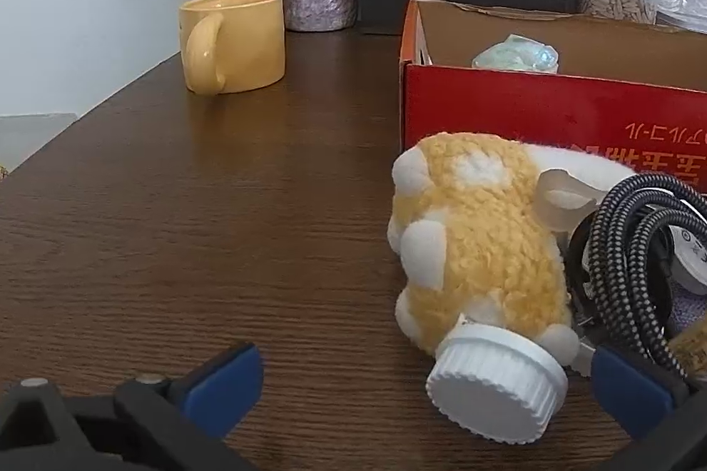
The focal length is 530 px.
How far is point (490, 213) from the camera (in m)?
0.175
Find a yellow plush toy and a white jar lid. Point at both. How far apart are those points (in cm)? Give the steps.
Yellow plush toy: pixel (474, 231), depth ≈ 16.4 cm
White jar lid: pixel (490, 391), depth ≈ 13.6 cm
Gap across the image ≈ 4.2 cm
Depth gap = 16.4 - 13.6 = 2.8 cm
Distance = √(gap across the image² + depth gap²) = √(4.2² + 2.8²) = 5.0 cm
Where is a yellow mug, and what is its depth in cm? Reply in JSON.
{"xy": [231, 43], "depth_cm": 40.4}
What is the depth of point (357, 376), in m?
0.179
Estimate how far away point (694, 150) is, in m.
0.273
